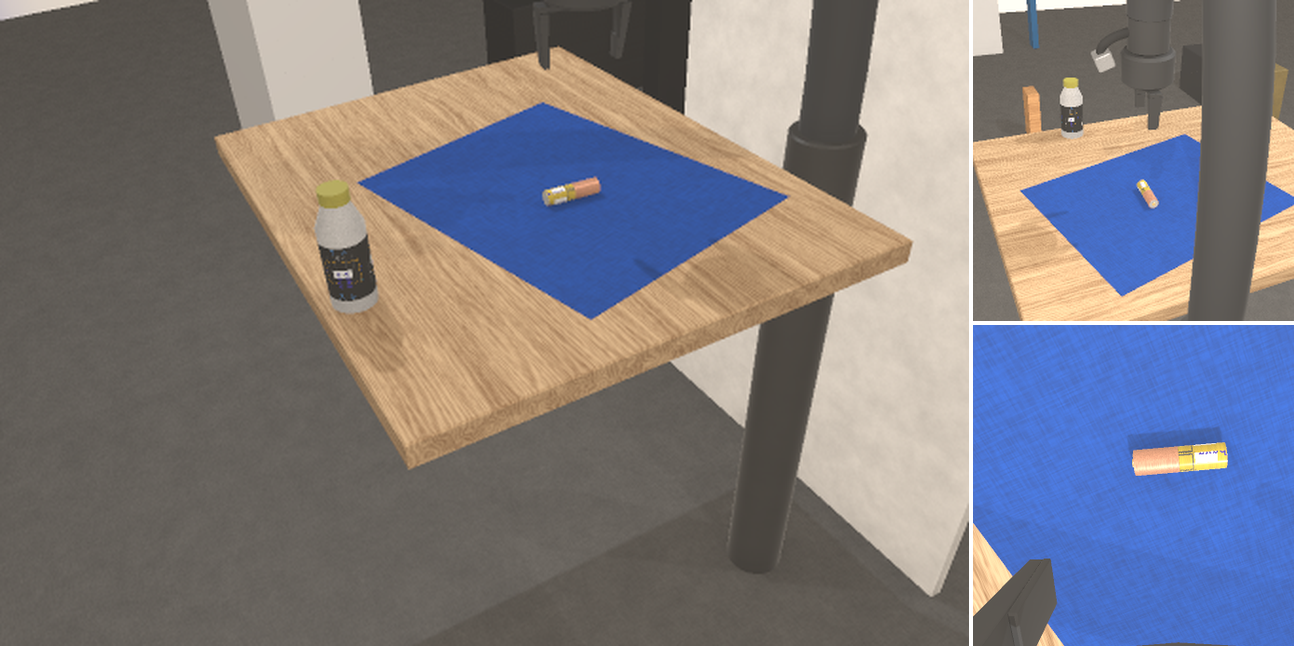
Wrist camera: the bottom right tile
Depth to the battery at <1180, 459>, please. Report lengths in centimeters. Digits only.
24.5

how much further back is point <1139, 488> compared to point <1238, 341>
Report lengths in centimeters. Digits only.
4.4

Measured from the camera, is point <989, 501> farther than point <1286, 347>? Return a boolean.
true

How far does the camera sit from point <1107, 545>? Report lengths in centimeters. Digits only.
29.5

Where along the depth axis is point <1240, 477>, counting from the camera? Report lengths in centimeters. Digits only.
26.5

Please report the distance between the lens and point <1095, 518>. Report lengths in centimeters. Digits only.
28.7

